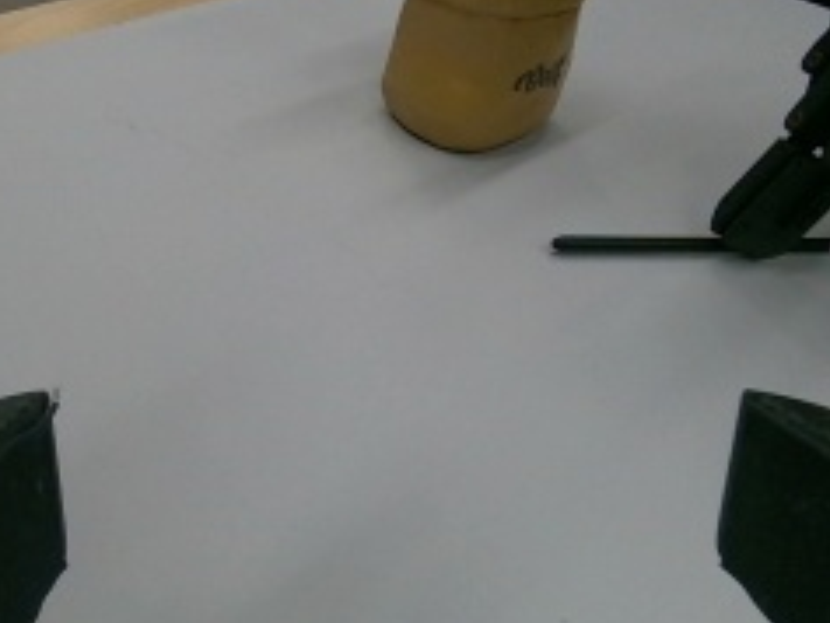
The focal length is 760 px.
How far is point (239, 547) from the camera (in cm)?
19.9
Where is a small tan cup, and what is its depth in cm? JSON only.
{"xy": [488, 19], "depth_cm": 29.8}
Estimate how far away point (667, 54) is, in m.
0.426
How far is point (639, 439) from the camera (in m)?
0.232
